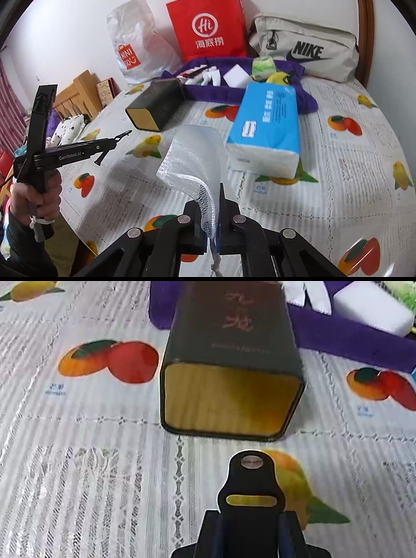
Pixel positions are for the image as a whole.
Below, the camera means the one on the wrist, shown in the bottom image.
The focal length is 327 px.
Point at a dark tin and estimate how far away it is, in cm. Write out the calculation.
Pixel: (233, 355)
Edges: (167, 342), (299, 354)
Size in the image = sqrt((299 - 167)^2 + (354 - 342)^2) = 133 px
Physical size: about 7.5 cm
Distance from the camera = focal length * physical size / size in the image = 327 * 7.5 / 133 = 18.4 cm
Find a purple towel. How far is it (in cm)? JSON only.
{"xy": [361, 335], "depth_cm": 28.3}
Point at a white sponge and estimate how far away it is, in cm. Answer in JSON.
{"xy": [371, 305], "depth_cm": 30.9}
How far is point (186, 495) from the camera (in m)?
0.18
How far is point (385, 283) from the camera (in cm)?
33.9
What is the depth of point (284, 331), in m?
0.19
